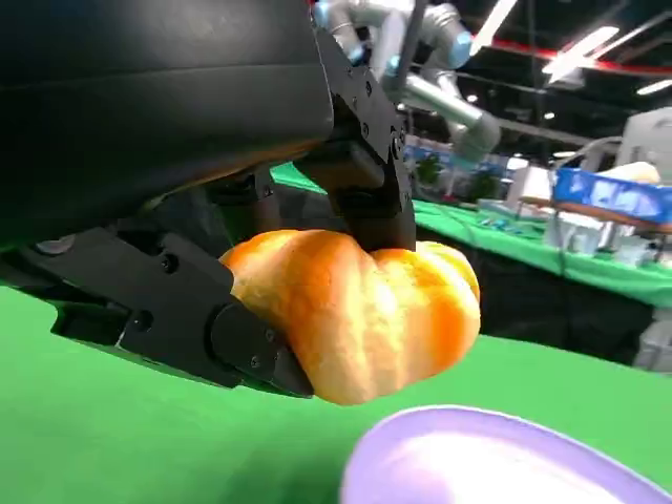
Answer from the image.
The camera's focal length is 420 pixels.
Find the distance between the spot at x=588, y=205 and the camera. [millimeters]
890
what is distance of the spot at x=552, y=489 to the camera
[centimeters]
23.5
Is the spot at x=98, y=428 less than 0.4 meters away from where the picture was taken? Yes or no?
yes
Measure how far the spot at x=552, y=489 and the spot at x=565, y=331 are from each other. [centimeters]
68.5
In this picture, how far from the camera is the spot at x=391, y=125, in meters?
0.135
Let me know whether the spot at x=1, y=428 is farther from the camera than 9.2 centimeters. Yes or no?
yes
